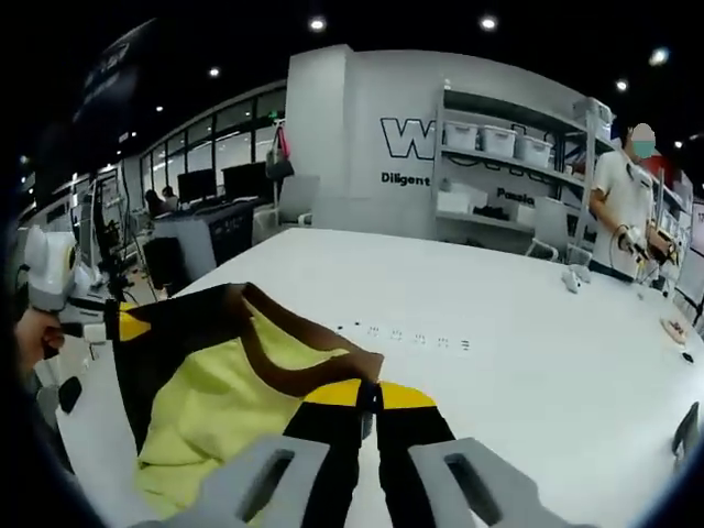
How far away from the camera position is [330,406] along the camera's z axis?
0.264ft

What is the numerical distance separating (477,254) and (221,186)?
4.09 metres

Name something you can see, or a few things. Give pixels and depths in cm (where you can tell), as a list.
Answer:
- table (517, 363): 31.9 cm
- garment (209, 408)
- person (625, 188)

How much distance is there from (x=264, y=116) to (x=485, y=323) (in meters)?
3.88

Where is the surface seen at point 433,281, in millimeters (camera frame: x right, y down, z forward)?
(181, 14, 592)

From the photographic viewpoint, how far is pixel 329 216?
3.551 ft

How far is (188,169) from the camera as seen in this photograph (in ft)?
10.89

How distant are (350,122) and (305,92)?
25.30 inches

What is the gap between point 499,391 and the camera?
10.84 inches

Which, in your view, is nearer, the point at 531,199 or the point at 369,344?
the point at 369,344

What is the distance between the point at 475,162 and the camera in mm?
2071

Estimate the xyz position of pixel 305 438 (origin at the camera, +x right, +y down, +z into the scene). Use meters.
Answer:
(-0.019, 0.053, 0.061)

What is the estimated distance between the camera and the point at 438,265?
26.92 inches

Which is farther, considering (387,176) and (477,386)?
(387,176)

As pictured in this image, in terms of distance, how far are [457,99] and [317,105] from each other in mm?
1422

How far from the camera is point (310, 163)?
7.324 feet

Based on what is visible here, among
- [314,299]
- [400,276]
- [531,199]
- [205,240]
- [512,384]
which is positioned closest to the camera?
[512,384]

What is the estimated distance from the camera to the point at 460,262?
28.19 inches
